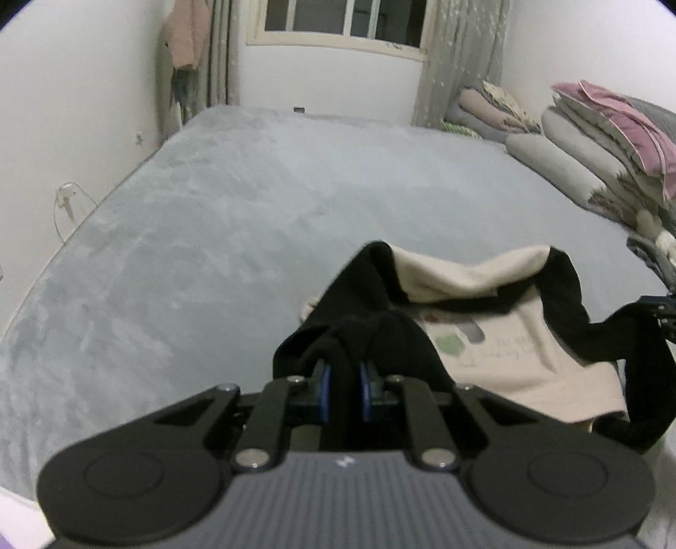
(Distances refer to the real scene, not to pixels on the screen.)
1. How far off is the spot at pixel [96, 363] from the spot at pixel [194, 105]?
226.2 cm
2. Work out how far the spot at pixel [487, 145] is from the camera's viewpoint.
132.1 cm
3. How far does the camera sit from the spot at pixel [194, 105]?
177.5 cm
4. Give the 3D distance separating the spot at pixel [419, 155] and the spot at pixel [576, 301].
69.6 cm
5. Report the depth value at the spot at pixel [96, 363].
21.7 cm
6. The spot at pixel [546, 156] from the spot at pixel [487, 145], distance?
34.4 cm
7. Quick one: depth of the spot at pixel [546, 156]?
104.8 cm
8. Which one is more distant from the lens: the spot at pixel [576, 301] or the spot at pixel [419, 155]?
The spot at pixel [419, 155]
